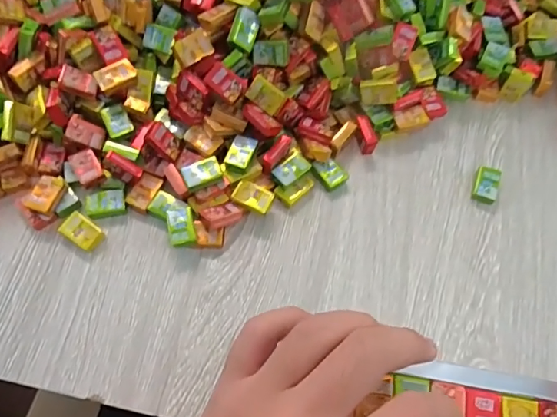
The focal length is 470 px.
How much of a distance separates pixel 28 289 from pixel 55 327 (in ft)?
0.11

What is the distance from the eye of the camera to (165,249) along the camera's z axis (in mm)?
320

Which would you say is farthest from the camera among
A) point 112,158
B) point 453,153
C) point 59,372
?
point 453,153

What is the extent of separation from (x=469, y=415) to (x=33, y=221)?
288mm

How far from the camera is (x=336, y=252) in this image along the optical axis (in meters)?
0.32

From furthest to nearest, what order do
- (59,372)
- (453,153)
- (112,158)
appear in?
(453,153), (112,158), (59,372)

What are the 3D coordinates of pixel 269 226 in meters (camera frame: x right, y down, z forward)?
(-0.007, 0.013, 0.329)

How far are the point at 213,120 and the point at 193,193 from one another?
0.174 feet

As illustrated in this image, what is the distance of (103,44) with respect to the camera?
33.2 centimetres

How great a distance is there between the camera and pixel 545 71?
0.38m

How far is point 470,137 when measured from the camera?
1.209 ft

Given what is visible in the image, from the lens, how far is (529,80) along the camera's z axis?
1.192ft

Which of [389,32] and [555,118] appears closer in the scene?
[389,32]

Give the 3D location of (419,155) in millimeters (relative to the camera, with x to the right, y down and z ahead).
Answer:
(108, -40, 359)

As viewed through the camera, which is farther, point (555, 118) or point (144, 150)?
point (555, 118)

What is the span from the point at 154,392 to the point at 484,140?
302 millimetres

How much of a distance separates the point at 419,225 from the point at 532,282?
0.08 meters

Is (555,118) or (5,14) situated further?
(555,118)

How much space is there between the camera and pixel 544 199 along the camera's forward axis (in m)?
0.35

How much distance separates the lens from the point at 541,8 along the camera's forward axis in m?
0.40

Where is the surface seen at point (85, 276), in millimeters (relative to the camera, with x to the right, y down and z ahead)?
(-129, 45, 310)

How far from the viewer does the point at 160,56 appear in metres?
0.35

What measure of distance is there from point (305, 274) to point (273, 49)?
15.8 centimetres
